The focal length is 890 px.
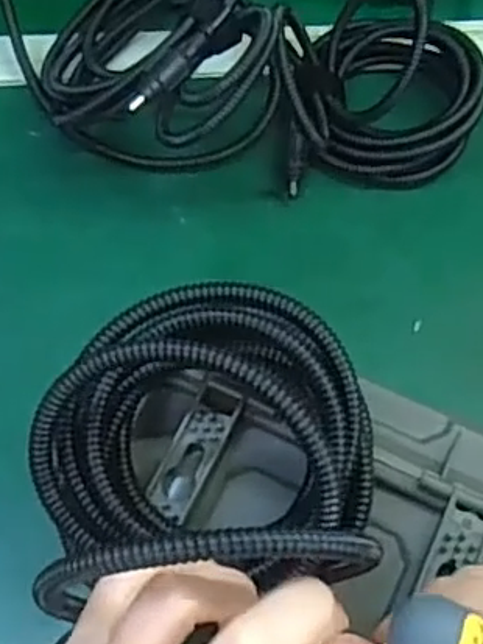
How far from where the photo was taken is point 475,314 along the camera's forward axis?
1.612 ft

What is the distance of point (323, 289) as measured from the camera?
1.613 feet

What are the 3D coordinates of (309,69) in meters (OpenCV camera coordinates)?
(0.041, -0.154, 0.538)

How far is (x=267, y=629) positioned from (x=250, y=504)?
115 millimetres

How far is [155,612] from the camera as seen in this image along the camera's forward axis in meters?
0.242

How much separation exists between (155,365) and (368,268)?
226 mm

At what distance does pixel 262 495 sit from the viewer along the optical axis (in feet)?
1.123

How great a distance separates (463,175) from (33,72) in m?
0.273

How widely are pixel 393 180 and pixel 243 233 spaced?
0.095m

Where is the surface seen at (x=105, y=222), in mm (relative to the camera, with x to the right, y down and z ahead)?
(-79, -58, 515)

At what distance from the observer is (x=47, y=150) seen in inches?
21.24

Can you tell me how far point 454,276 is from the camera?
0.503 m

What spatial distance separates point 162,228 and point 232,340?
0.721ft

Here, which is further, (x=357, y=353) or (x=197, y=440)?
(x=357, y=353)

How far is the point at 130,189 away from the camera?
0.529m

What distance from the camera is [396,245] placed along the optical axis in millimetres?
509

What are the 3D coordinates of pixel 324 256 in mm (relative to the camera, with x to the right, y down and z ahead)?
(48, -37, 504)

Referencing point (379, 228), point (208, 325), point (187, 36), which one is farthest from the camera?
point (379, 228)

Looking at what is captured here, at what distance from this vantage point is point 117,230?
51.3 cm

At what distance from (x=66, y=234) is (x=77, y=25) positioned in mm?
148

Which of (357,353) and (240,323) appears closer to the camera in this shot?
(240,323)

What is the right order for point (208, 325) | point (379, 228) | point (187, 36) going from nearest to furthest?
point (208, 325), point (187, 36), point (379, 228)
